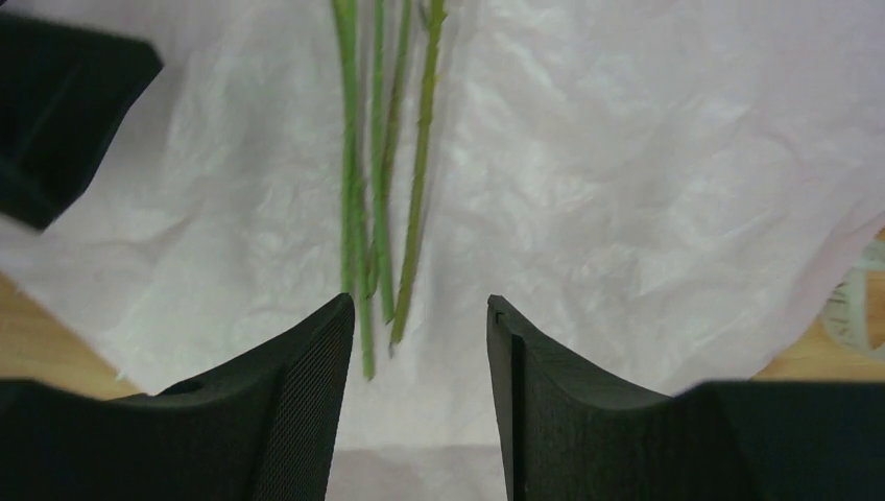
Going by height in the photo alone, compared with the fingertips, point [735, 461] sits lower.
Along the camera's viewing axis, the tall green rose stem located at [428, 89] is 24.0 cm out.
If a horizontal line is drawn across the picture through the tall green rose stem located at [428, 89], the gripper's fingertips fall below it.
